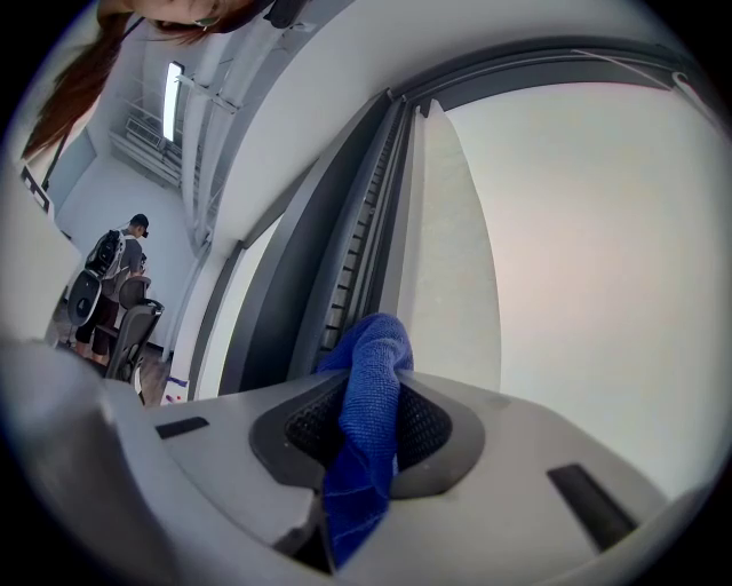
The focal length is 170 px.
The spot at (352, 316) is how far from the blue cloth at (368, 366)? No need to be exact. 37 millimetres
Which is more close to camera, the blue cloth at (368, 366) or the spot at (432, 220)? The blue cloth at (368, 366)
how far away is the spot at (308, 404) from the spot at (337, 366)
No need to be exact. 40 millimetres
